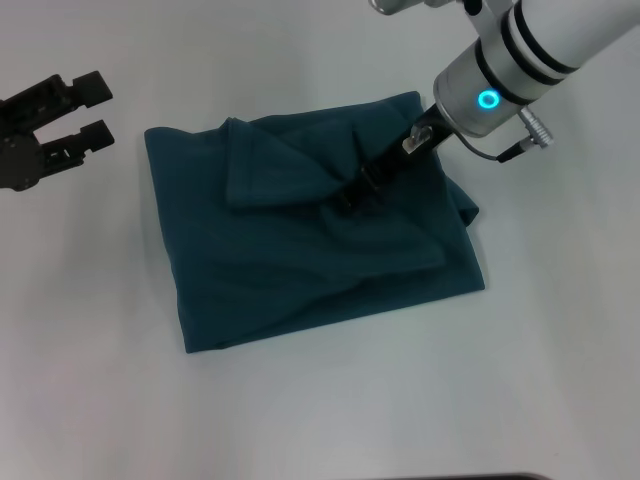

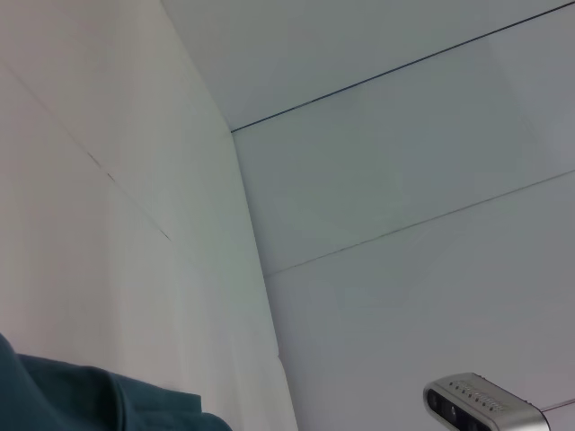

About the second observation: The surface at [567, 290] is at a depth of 935 mm.
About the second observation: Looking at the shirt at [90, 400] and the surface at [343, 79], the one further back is the surface at [343, 79].
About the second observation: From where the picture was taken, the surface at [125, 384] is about 380 mm away.
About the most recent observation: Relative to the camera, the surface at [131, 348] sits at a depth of 432 mm.
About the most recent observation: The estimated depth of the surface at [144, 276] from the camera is 508 mm.
